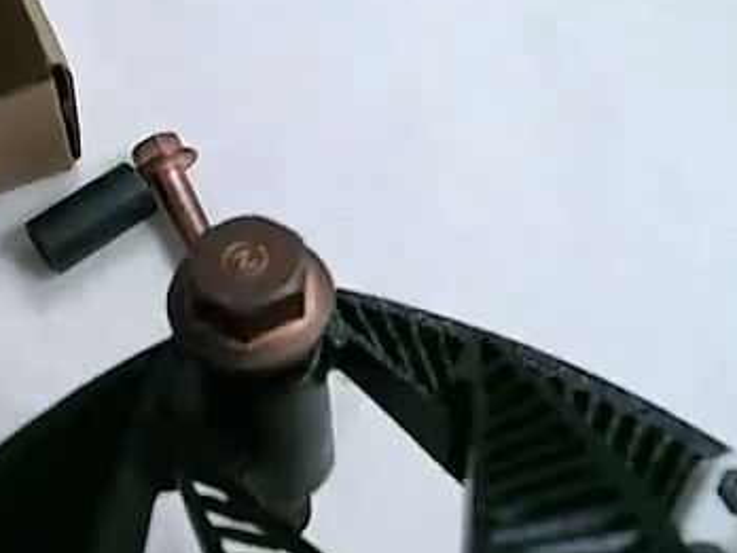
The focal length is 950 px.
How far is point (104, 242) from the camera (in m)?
0.269
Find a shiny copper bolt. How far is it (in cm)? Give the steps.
Location: (255, 293)
Edge pixels: (181, 267), (325, 329)
Apparent size = √((325 - 181)² + (329 - 267)²) = 157 px
Actual size ≈ 2.1 cm
Distance from the camera = focal length × actual size / apparent size = 950 × 2.1 / 157 = 12.7 cm
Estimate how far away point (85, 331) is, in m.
0.269
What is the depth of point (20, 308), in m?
0.270
